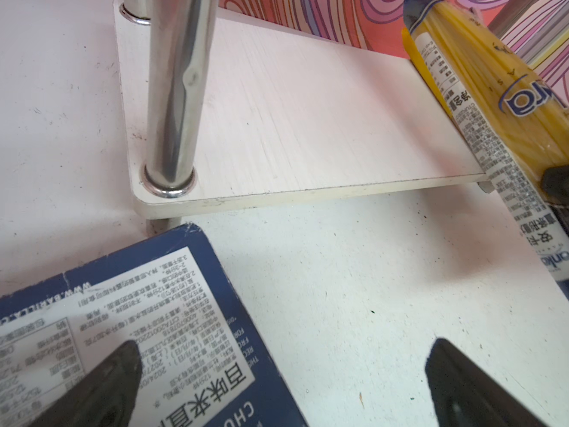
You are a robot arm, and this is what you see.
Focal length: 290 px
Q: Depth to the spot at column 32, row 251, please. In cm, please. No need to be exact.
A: 18 centimeters.
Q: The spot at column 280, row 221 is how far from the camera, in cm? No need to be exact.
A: 26 centimeters.
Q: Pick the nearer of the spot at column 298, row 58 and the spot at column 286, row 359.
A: The spot at column 286, row 359.
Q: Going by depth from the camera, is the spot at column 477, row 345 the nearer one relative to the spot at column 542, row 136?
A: No.
